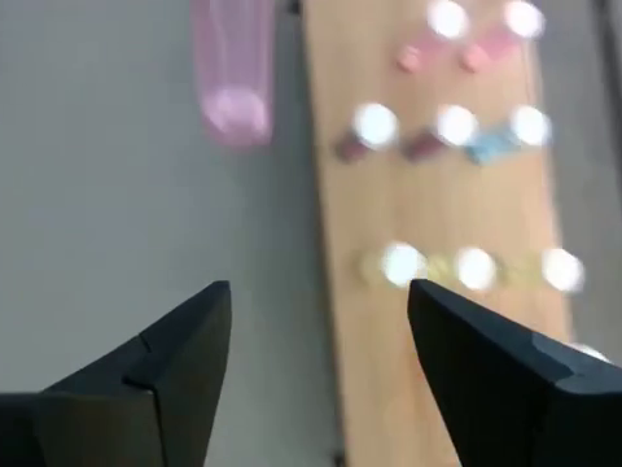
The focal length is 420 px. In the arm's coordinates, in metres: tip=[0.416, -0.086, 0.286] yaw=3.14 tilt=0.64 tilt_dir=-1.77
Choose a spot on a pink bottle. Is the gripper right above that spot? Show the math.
Pink bottle: at (518, 30)
Spot straight below the gripper: (259, 334)
Offset right in the image ≈ 0.168 m
Offset up in the image ≈ 0.203 m
Image right, in the arm's axes = (cos(yaw), sin(yaw)) = (cos(3.14), sin(3.14)) = (-1.000, 0.002)
Image up, in the arm's axes = (-sin(yaw), cos(yaw)) = (-0.002, -1.000)
Move = offset right * image right + offset up * image up = 0.168 * (-1.000, 0.002) + 0.203 * (-0.002, -1.000) = (-0.168, -0.203) m
New position = tip + move = (0.416, -0.086) + (-0.168, -0.203) = (0.248, -0.289) m
Length of the move = sqrt((-0.168)^2 + (-0.203)^2) = 0.264 m
Lined up (within 0.02 m)? 0.264 >= 0.02, so no
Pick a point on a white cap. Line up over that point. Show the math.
White cap: at (375, 118)
Spot straight below the gripper: (259, 334)
Offset right in the image ≈ 0.062 m
Offset up in the image ≈ 0.130 m
Image right, in the arm's axes = (cos(yaw), sin(yaw)) = (cos(3.14), sin(3.14)) = (-1.000, 0.002)
Image up, in the arm's axes = (-sin(yaw), cos(yaw)) = (-0.002, -1.000)
Move = offset right * image right + offset up * image up = 0.062 * (-1.000, 0.002) + 0.130 * (-0.002, -1.000) = (-0.062, -0.130) m
New position = tip + move = (0.416, -0.086) + (-0.062, -0.130) = (0.354, -0.216) m
Length of the move = sqrt((-0.062)^2 + (-0.130)^2) = 0.144 m
Lined up to begin with (within 0.02 m)? 0.144 >= 0.02, so no
